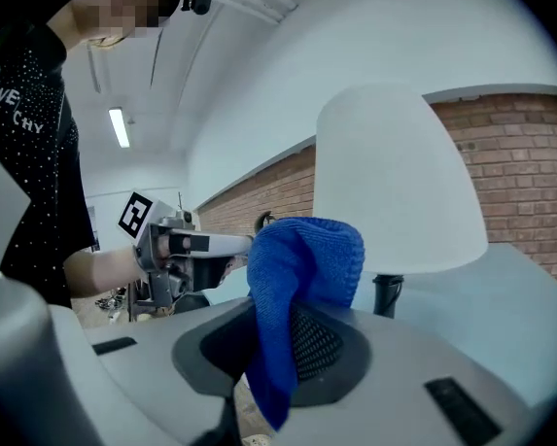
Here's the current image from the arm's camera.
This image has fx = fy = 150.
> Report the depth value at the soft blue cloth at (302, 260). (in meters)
The camera is 0.099 m from the soft blue cloth at (302, 260).
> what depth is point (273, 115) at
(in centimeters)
About 102.9 cm from the camera.
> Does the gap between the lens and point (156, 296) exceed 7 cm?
Yep.
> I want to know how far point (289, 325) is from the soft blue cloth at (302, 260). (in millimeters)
The distance is about 50 mm.
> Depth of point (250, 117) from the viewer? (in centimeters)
About 124.2 cm from the camera.
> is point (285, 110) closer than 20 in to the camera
Nope.
